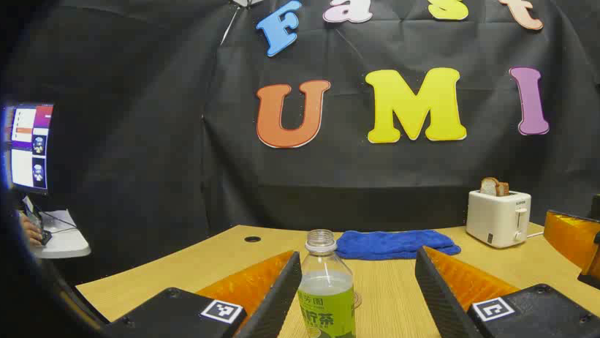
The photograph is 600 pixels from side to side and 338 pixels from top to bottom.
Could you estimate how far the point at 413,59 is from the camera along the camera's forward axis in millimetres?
678

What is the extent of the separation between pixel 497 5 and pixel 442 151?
900 millimetres

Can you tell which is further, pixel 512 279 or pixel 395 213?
pixel 395 213

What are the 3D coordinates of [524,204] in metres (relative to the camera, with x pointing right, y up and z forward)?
(0.518, -0.110, 0.356)

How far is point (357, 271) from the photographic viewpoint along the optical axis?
441mm

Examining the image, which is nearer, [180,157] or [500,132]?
[500,132]

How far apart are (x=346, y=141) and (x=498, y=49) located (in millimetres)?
775

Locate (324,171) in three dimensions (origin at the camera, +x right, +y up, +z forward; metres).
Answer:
(0.081, -0.010, 0.766)

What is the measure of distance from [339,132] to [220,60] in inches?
28.15

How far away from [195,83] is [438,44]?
3.381 ft

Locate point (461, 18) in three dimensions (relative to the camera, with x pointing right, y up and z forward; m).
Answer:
(0.636, 0.740, 0.615)

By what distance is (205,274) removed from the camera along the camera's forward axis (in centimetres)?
42.7

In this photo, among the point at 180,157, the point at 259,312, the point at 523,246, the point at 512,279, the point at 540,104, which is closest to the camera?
the point at 259,312

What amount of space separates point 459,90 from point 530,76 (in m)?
0.339

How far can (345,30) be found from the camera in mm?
772

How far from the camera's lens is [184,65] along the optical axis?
86.1cm

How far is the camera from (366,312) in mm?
284

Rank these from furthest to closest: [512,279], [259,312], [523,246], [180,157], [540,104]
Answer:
[180,157], [540,104], [523,246], [512,279], [259,312]

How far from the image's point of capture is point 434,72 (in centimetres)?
64.6

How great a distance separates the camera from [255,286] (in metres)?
0.109

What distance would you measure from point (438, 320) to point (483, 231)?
556 mm

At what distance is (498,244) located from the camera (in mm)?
380

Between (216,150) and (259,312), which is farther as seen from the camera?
(216,150)
